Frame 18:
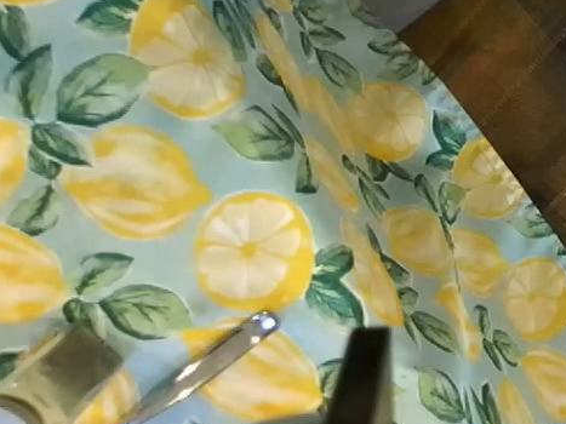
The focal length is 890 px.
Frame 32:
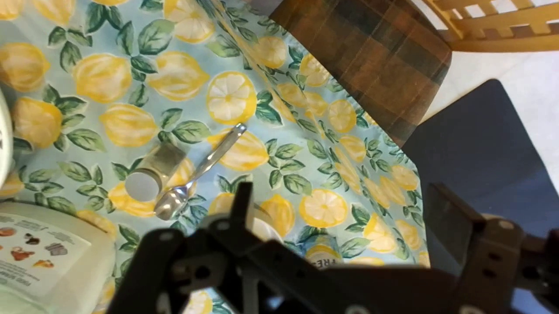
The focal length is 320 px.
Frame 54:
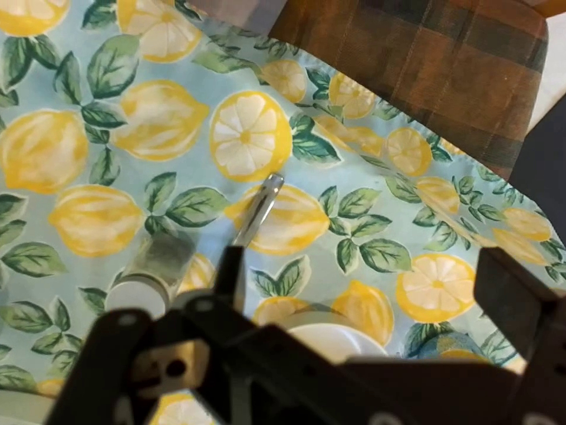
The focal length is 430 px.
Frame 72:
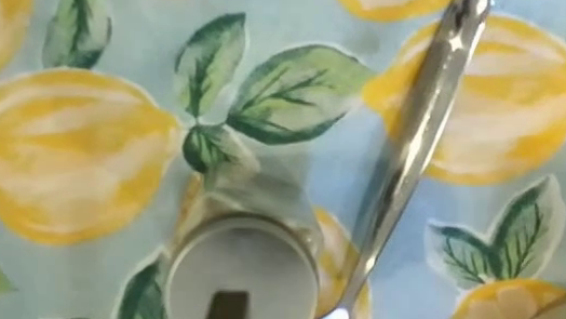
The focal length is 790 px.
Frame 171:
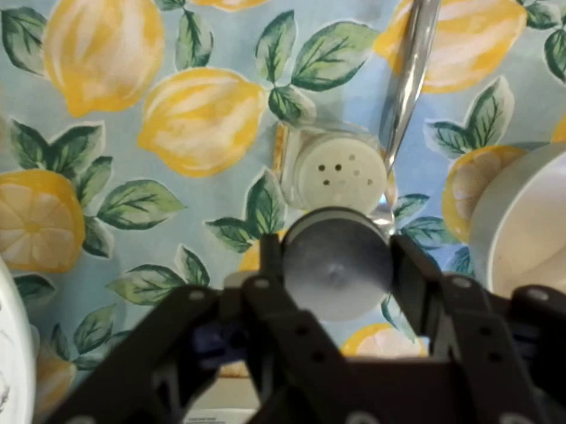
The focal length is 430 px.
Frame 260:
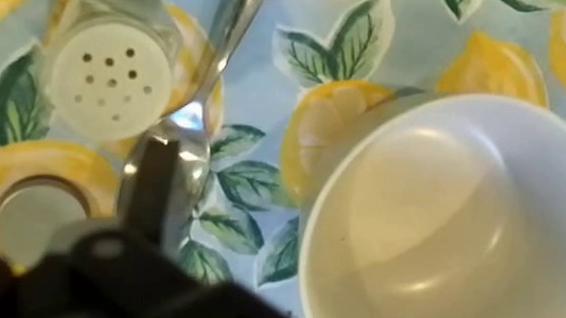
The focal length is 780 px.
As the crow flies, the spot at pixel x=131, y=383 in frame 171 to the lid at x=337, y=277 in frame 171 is nine centimetres.
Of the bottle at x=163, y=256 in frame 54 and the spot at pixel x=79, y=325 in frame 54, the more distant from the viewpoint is the spot at pixel x=79, y=325 in frame 54.
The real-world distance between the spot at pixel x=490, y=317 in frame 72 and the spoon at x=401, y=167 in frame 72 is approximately eight centimetres.
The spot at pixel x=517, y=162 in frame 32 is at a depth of one hundred twenty-nine centimetres.
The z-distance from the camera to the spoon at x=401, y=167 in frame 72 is thirty-one centimetres.
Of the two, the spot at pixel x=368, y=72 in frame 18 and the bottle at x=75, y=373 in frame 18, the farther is the spot at pixel x=368, y=72 in frame 18.
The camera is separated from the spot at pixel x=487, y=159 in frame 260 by thirty-nine centimetres.
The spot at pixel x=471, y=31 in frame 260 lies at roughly thirty-eight centimetres from the camera.
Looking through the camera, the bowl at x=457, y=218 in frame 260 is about forty centimetres away.
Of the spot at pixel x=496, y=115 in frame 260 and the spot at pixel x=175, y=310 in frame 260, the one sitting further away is the spot at pixel x=496, y=115 in frame 260.
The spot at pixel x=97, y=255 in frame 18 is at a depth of fifty-seven centimetres.
